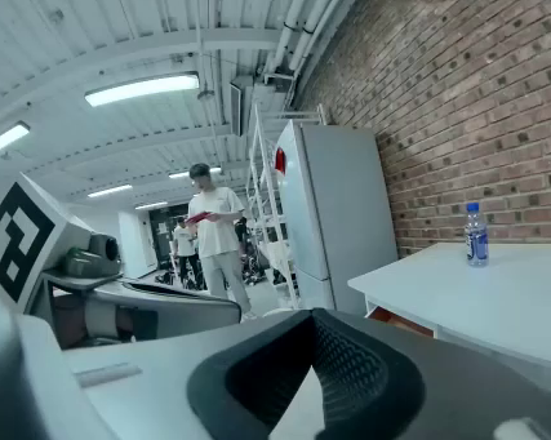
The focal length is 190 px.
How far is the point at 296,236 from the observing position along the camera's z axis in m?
1.193

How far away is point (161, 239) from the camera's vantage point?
4812mm

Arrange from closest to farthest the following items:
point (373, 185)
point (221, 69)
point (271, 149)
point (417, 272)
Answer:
point (417, 272)
point (373, 185)
point (271, 149)
point (221, 69)

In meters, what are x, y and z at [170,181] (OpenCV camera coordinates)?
(-2.575, -0.921, 4.631)

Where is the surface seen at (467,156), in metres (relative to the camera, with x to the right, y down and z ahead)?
(0.801, -0.274, 0.561)

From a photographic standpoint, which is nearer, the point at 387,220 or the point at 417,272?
the point at 417,272

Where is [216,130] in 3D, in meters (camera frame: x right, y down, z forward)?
(-1.036, -1.482, 3.158)

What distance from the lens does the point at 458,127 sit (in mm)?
567

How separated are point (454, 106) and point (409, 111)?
271 mm

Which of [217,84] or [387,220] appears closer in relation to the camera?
[387,220]

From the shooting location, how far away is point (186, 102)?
2441 millimetres

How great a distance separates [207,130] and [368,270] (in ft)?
10.649

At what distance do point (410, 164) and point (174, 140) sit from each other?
11.122 feet

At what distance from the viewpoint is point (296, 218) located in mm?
1129

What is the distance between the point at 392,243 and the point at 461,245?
1.376 ft

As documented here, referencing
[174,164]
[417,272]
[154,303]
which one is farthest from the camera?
[174,164]

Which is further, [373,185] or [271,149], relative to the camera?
[271,149]

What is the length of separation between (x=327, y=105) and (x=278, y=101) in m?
0.940

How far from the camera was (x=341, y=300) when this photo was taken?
937mm

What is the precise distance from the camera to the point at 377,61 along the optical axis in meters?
0.911

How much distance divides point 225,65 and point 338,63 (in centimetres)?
132.8

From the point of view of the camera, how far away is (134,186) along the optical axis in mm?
4430

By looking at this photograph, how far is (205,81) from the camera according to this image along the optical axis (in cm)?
204.7
